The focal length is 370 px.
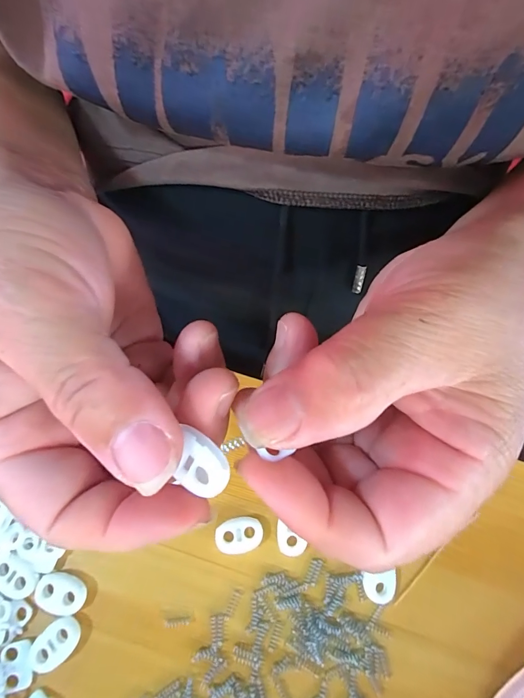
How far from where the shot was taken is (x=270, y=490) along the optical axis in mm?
94

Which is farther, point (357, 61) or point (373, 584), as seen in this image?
point (373, 584)

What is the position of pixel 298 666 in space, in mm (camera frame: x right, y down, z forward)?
(16, 141, 162)

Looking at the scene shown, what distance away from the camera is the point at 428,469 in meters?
0.095

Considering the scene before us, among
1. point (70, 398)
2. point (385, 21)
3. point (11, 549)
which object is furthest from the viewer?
point (11, 549)

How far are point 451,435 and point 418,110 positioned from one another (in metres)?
0.129

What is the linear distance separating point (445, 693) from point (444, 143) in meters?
0.247

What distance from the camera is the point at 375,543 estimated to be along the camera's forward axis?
0.089 metres

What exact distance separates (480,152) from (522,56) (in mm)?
45

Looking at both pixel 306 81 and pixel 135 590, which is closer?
pixel 306 81

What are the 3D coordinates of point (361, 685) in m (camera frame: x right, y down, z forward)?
(0.044, 0.148, 0.161)

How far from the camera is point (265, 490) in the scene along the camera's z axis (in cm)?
9.4

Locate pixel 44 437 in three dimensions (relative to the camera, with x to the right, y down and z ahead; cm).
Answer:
(-6.1, 2.5, 10.2)

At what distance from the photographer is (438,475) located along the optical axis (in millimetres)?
94

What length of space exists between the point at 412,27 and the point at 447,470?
0.488 ft

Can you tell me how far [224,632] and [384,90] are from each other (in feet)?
0.783

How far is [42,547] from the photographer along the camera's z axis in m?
0.171

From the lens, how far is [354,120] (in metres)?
0.152

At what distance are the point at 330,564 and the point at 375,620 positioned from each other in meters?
0.029

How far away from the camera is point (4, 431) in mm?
98

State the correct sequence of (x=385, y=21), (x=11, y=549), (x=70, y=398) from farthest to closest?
1. (x=11, y=549)
2. (x=385, y=21)
3. (x=70, y=398)

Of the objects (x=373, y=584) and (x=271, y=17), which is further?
(x=373, y=584)

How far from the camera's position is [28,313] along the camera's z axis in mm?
87
